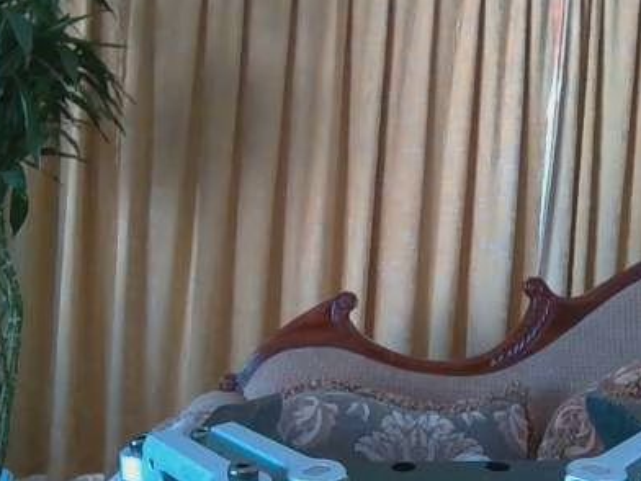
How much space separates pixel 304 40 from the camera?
8.011 ft

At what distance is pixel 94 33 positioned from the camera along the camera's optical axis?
8.074 feet

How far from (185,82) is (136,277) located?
74.2 centimetres

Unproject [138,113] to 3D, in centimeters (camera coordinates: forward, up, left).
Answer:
(248.2, 46.5, 66.1)

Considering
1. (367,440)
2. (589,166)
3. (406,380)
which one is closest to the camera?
(367,440)

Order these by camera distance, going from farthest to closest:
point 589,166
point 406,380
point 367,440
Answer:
point 589,166, point 406,380, point 367,440

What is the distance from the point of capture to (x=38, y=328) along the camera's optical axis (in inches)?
98.22

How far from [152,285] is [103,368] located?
0.358 meters

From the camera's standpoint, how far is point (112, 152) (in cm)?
249.0

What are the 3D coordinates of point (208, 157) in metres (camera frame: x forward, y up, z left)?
(2.474, 0.306, 0.408)

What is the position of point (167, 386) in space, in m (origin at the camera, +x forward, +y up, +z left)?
(2.507, -0.553, 0.569)

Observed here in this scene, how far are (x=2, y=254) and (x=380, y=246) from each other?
1.221 meters

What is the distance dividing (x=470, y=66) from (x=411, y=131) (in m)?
0.332

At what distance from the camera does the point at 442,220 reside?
2.403 metres

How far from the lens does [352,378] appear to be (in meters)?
1.795

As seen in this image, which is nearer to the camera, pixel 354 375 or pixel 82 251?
pixel 354 375

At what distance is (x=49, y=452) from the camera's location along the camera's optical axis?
2509 mm

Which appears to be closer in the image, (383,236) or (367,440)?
(367,440)

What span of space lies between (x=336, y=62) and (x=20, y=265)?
1364mm

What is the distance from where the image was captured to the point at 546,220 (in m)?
2.362

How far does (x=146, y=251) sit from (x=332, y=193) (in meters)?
0.722

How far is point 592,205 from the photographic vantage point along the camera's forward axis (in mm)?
2390

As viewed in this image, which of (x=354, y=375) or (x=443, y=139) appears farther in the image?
(x=443, y=139)
